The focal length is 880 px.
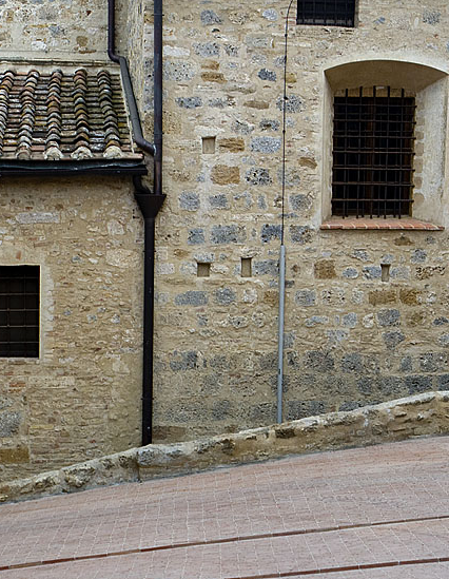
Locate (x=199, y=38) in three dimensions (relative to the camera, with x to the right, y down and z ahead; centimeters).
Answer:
(-27, -273, 975)

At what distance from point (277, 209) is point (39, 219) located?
2.61 meters

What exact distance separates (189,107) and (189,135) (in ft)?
1.01

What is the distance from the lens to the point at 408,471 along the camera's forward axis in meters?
7.38

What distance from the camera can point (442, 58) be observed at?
997 cm

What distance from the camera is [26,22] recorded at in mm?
12019

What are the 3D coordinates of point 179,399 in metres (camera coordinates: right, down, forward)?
(-0.49, 1.21, 9.70)

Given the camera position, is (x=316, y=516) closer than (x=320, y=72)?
Yes

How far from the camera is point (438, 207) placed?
1016cm

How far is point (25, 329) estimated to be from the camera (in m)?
9.52

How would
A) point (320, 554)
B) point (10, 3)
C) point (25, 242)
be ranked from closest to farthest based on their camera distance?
point (320, 554)
point (25, 242)
point (10, 3)

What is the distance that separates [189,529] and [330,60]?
5653 mm

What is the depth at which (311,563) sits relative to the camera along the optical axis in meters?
5.41

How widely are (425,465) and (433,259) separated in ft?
10.5

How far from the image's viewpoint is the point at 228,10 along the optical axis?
9751mm

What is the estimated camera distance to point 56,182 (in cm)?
948

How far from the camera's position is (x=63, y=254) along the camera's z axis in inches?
374

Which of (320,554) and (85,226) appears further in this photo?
(85,226)

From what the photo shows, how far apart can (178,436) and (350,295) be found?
247 centimetres

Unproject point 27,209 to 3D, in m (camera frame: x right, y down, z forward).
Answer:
(-2.12, -0.86, 9.48)

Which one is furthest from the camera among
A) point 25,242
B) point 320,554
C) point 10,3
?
point 10,3

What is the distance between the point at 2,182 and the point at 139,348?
2312 millimetres

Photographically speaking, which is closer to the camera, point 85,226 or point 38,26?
point 85,226
